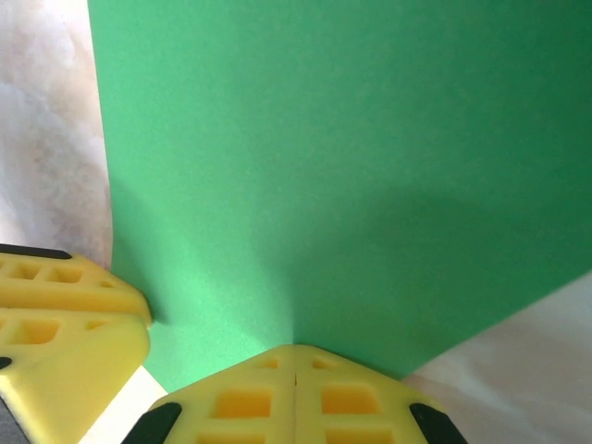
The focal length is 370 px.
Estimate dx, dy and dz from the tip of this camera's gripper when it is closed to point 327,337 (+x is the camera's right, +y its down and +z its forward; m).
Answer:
(0.007, -0.009, -0.009)

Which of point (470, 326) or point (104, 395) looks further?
point (104, 395)

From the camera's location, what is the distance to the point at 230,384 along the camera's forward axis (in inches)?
2.77

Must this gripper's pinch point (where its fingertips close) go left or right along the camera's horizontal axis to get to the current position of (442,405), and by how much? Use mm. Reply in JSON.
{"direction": "right", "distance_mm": 29}

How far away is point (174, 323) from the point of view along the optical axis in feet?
0.396

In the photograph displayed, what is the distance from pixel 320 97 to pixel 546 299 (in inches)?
2.03

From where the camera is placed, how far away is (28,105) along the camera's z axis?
0.443 ft

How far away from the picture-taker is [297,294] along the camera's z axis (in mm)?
85

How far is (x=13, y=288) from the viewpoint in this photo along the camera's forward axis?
0.104 meters

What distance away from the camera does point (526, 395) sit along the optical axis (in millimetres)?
64

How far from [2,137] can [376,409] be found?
0.599 feet

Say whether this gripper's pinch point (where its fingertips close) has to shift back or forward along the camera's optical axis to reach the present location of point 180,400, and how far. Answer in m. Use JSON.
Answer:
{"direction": "back", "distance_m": 0.029}

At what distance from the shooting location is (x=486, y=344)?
0.066m

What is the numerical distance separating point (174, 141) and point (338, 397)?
73 millimetres

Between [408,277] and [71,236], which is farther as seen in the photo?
[71,236]

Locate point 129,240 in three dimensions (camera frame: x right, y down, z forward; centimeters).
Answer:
(-5.6, 0.5, 12.1)

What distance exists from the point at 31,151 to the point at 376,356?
0.151 metres

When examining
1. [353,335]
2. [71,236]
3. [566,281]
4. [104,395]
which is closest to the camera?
[566,281]

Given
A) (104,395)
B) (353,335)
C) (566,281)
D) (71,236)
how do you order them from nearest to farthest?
(566,281), (353,335), (104,395), (71,236)

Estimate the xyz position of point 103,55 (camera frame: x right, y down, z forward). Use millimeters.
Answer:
(-54, -48, 101)

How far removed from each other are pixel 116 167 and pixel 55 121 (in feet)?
0.119

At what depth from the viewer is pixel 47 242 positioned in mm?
161

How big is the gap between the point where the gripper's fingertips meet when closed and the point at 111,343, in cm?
5.5

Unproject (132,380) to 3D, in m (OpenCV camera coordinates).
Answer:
(-0.069, 0.065, 0.152)

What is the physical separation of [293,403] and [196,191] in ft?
0.189

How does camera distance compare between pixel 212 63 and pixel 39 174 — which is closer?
pixel 212 63

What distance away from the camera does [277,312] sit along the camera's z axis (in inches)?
3.57
